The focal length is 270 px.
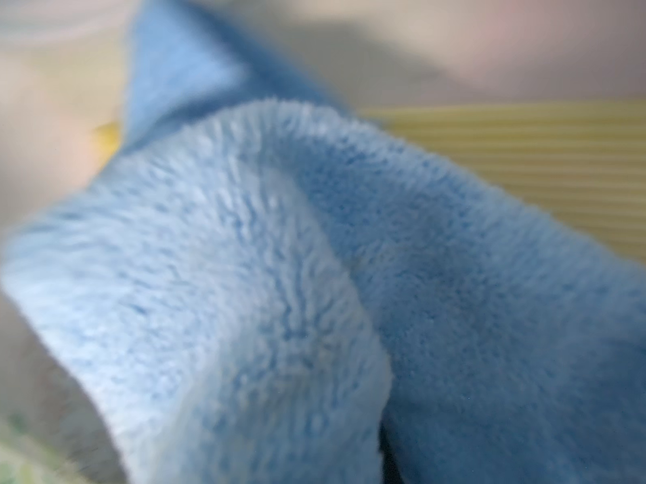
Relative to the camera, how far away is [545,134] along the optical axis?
0.195 ft

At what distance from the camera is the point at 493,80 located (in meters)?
0.061

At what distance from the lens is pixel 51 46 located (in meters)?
0.108

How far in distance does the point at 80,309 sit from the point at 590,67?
11.8 centimetres

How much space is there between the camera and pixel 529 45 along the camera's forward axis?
0.057 m

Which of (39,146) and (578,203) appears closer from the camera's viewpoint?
(578,203)

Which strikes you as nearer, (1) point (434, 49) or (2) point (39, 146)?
(1) point (434, 49)

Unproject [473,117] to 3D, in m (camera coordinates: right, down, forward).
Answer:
(0.037, -0.028, 0.064)

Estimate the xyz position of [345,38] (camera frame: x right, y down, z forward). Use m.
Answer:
(0.006, -0.047, 0.068)

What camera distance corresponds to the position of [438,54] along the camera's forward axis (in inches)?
2.49

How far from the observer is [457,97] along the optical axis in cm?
6.4

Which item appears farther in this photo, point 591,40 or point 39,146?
point 39,146

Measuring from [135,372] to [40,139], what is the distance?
11.5 cm

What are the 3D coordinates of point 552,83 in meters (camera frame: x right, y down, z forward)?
(0.051, -0.033, 0.057)

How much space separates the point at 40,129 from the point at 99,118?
3.5 centimetres

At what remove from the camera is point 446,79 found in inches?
2.53

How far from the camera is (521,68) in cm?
5.8

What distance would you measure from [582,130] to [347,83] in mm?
56

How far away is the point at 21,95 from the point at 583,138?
0.193 metres

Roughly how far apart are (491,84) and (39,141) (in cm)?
16.8

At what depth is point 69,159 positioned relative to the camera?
11.9 cm
